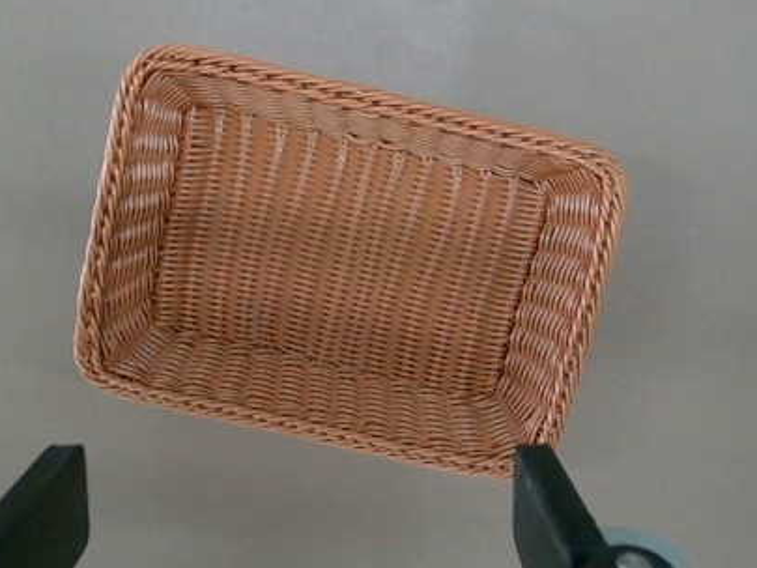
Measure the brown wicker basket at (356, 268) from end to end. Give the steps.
Physical span: about 34.3 cm
Endpoints: (95, 208), (593, 319)
Span in the image = sqrt((593 - 95)^2 + (319 - 208)^2) = 510 px
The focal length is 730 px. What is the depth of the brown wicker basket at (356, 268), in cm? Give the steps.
Distance from the camera = focal length * physical span / span in the image = 730 * 34.3 / 510 = 49.1 cm
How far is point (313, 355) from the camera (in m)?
0.553
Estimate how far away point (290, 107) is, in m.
0.500
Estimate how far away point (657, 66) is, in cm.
53.2
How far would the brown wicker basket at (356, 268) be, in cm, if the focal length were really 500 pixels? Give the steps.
Distance from the camera = focal length * physical span / span in the image = 500 * 34.3 / 510 = 33.6 cm
